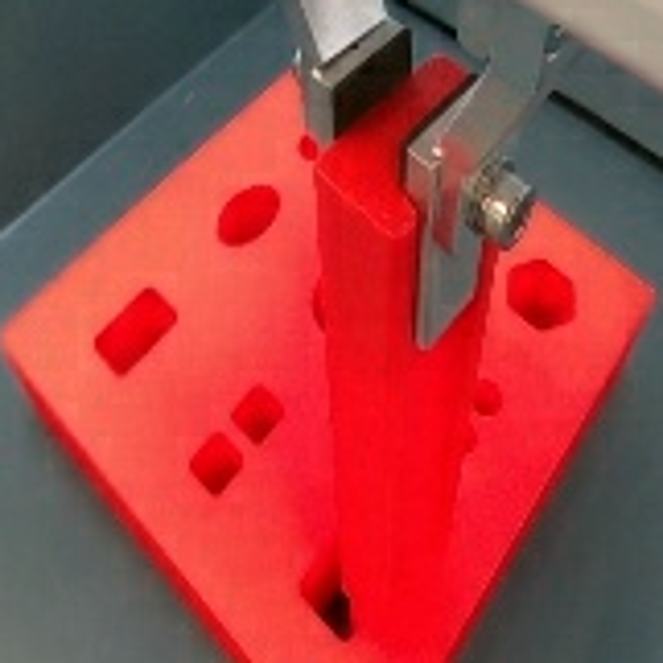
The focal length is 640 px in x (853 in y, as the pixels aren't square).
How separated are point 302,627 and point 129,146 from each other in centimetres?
29.7

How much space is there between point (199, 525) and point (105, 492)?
6.2cm

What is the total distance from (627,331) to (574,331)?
2.6 centimetres

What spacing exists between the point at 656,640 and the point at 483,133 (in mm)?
247

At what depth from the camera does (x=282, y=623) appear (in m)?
0.24

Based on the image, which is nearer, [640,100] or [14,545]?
[14,545]

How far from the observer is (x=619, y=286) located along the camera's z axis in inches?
12.34

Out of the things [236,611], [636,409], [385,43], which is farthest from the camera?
[636,409]

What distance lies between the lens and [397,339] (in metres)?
0.14

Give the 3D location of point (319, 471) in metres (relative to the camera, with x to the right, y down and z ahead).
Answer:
(-0.005, 0.045, 0.269)

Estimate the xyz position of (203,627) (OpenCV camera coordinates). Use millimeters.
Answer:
(-58, 102, 288)

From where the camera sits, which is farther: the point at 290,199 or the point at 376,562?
the point at 290,199

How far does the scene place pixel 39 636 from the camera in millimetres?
288

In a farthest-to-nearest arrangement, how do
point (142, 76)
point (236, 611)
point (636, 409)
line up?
point (142, 76)
point (636, 409)
point (236, 611)

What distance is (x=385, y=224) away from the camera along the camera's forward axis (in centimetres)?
12.3

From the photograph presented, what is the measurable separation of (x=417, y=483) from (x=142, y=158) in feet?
1.04

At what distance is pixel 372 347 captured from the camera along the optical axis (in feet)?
0.47

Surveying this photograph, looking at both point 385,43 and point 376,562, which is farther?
point 376,562

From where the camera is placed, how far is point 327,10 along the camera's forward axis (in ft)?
0.41

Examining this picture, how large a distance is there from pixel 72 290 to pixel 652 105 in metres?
0.36

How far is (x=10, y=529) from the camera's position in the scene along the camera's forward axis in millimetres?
313

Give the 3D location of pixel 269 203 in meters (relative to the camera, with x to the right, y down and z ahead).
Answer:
(-0.033, -0.051, 0.355)

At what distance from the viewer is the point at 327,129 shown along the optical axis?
0.13 meters
